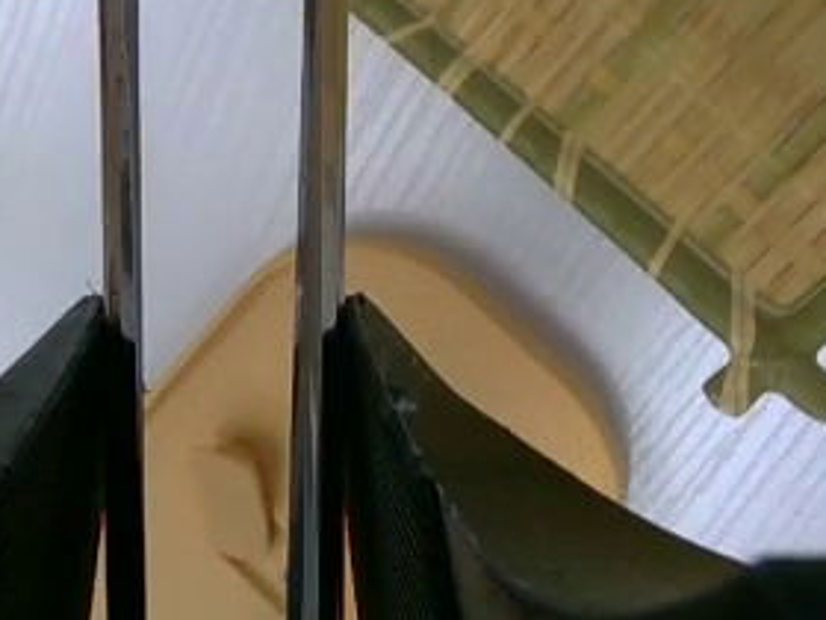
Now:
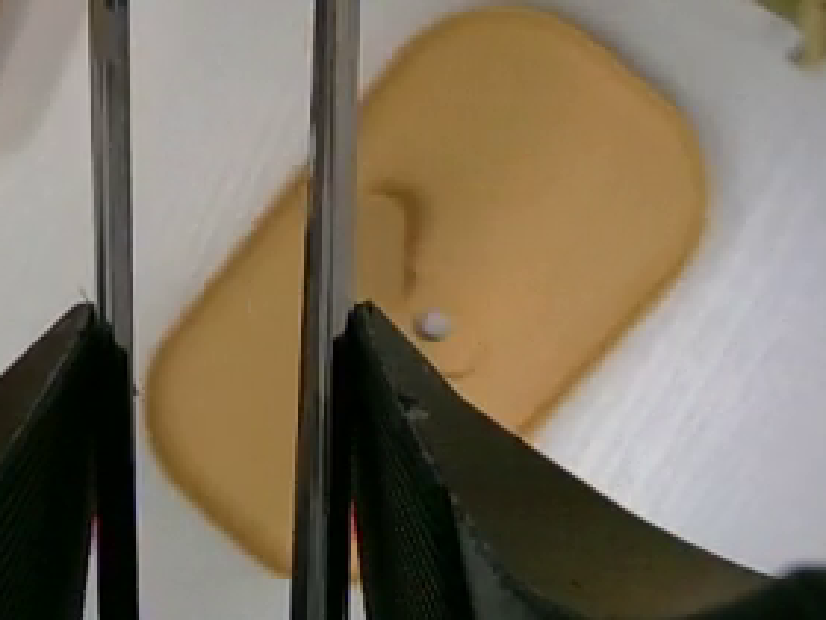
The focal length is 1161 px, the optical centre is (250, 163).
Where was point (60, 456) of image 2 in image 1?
on the gripper
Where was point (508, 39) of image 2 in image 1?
[378, 275]
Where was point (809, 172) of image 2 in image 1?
[757, 478]
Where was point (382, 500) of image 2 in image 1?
on the gripper
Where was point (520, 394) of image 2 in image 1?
out of view
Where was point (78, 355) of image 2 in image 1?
on the gripper
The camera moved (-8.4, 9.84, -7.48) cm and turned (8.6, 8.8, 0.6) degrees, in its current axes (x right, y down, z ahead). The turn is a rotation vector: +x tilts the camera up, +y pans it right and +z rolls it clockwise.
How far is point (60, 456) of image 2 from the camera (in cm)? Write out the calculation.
In image 1: it moves with the camera, so can't triangulate
Depth ≈ 10.2 cm
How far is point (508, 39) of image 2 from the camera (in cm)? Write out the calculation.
In image 1: (378, 275)
Lens distortion: small
Without the rotation = (378, 275) rotated by (-8.6, -8.8, -0.6) degrees = (202, 454)
Parallax in y = 454 - 39 = 415 px
Pixels from centre = 454 - 163 = 291 px
Depth = (focal length * move down - pixels from centre * move ahead) / parallax = (1161 * 9.84 - 291 * (-7.48)) / 415 = (11424.24 - (-2176.68)) / 415 = 13600.92 / 415 = 32.8 cm
